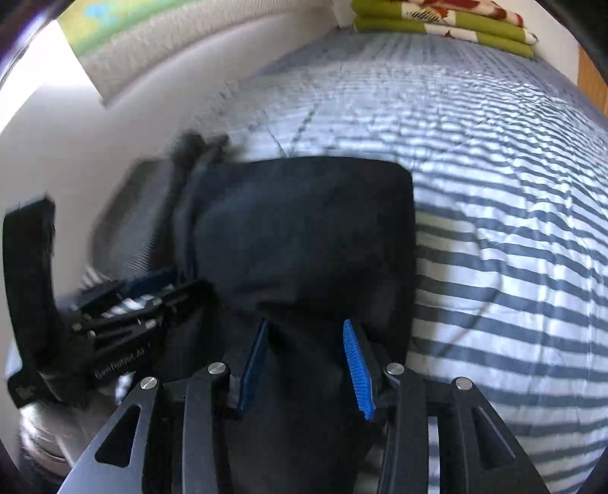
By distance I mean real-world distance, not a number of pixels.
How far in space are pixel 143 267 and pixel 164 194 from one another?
8.4 cm

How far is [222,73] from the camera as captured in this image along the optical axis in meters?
0.553

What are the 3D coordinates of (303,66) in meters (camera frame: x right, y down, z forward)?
(-0.006, -0.493, 0.422)

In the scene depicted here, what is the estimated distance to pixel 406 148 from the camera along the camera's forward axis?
18.3 cm

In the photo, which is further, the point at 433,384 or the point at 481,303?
the point at 481,303

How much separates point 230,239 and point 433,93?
32.1 cm

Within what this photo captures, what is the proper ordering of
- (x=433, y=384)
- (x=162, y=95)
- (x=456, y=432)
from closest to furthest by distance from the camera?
(x=456, y=432)
(x=433, y=384)
(x=162, y=95)

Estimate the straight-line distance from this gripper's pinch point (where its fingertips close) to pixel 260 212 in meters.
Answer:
0.079

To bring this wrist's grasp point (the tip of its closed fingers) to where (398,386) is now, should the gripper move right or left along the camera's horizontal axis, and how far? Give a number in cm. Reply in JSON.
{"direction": "right", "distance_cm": 2.9}

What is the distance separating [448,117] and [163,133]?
0.649 metres

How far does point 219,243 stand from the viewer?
0.158 metres

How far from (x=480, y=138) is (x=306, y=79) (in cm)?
34.6

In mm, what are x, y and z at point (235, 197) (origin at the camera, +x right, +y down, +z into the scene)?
(-51, -51, 160)

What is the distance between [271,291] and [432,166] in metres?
0.164

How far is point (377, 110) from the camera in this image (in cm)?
22.6

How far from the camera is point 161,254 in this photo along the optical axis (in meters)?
0.204

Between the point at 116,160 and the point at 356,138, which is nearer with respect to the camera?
the point at 356,138

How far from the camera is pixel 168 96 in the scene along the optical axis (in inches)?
17.23

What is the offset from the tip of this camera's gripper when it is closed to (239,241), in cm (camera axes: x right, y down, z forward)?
(-4.4, -5.4, 2.1)

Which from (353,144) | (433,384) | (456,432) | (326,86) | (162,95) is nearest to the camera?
(456,432)

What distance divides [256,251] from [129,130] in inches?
22.48

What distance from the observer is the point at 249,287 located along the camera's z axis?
0.473 feet

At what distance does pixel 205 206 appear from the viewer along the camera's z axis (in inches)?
6.84

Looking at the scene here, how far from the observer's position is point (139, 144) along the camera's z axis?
42.8 centimetres

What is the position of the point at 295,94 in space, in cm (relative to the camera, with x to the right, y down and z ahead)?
(-1.7, -29.3, 32.0)

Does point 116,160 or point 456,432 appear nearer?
point 456,432

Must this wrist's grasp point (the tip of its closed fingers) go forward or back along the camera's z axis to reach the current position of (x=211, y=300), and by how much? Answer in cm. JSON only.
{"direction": "forward", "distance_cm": 3.2}
